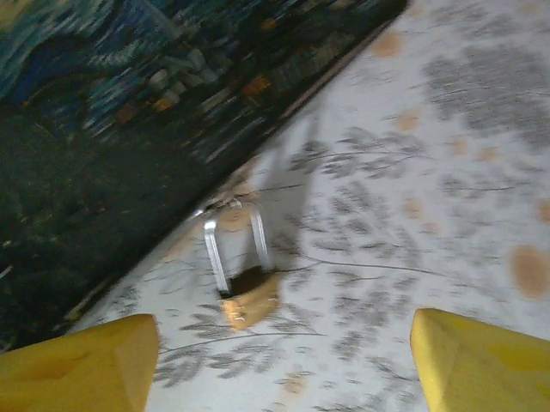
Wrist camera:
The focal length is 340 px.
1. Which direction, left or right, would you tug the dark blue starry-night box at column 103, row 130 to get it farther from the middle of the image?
left
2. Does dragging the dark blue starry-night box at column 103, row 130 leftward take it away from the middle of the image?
yes
